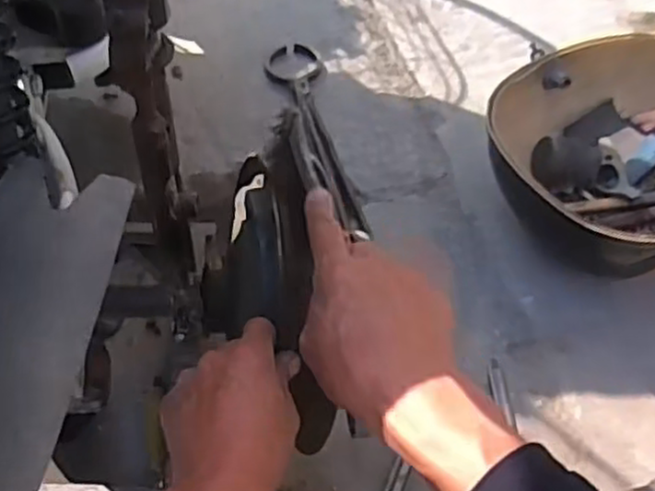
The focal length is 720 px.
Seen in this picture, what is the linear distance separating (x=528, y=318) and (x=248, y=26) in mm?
637

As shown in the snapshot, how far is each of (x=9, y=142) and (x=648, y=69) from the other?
3.183 ft

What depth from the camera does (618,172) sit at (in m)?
1.03

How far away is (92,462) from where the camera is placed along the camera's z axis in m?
0.78

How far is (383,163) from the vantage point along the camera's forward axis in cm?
106.0

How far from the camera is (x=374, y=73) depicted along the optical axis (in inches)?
45.66

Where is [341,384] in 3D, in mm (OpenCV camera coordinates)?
(7, 78, 410)

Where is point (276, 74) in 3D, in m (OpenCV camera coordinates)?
(-0.082, -0.272, 1.128)

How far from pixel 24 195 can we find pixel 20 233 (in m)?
0.02

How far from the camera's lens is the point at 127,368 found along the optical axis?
0.83 meters

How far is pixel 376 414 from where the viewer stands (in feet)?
1.28

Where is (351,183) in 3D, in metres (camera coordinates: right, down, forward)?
(0.031, -0.088, 1.031)

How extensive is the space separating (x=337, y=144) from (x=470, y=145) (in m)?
0.20

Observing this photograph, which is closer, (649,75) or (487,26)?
(649,75)

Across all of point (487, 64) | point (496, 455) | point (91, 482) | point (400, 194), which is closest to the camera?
point (496, 455)

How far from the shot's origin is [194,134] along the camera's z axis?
1049mm

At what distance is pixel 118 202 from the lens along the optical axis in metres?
0.37

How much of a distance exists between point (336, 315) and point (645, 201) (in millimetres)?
735

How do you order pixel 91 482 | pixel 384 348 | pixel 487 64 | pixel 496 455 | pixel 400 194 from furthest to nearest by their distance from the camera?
pixel 487 64, pixel 400 194, pixel 91 482, pixel 384 348, pixel 496 455

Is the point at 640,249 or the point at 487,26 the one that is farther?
the point at 487,26

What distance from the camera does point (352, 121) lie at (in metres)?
1.10

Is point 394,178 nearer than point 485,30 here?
Yes

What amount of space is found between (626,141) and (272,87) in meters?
0.52
